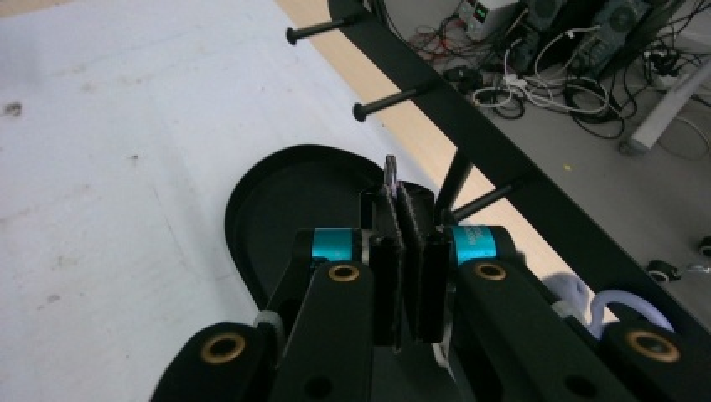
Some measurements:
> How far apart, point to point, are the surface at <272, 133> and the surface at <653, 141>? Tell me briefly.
The segment joining the surface at <272, 133> and the surface at <653, 141> has a length of 1412mm.
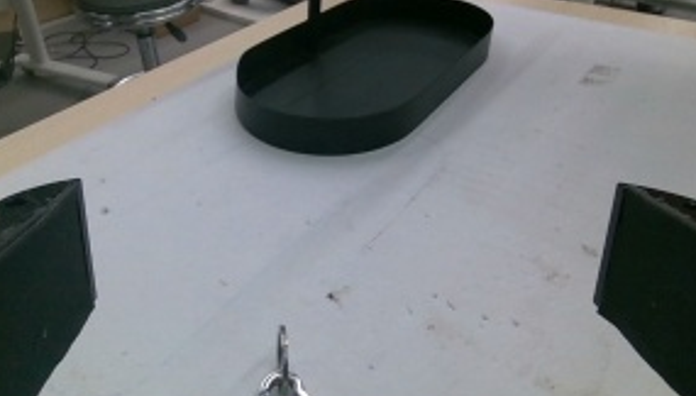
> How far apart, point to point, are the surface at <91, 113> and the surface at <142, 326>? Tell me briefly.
The segment joining the surface at <91, 113> and the surface at <142, 326> has a length of 272mm.
